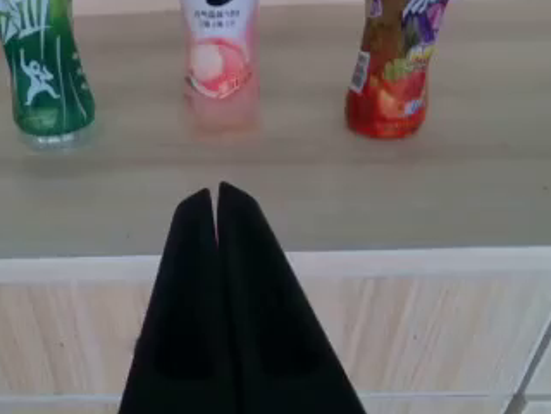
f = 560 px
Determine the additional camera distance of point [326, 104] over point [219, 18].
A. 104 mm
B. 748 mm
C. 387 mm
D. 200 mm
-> A. 104 mm
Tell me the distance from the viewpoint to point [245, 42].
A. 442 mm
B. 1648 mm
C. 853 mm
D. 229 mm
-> A. 442 mm
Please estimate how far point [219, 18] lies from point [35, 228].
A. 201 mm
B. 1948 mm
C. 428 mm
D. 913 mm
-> A. 201 mm
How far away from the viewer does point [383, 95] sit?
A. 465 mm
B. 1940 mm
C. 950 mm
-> A. 465 mm
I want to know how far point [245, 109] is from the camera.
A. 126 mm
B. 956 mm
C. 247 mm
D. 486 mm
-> D. 486 mm
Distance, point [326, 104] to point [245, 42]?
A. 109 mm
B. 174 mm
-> A. 109 mm
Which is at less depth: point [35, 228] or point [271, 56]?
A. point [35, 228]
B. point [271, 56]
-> A. point [35, 228]
